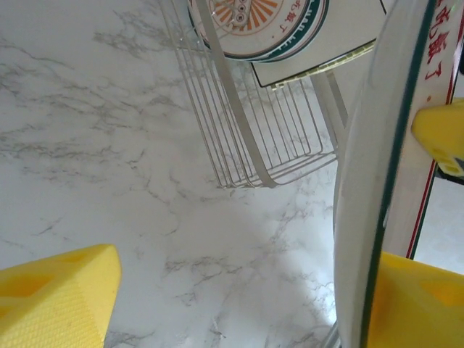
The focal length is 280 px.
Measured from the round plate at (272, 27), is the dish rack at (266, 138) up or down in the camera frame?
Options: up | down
down
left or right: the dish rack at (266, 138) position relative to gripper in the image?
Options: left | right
right
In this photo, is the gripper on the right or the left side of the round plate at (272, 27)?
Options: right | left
left
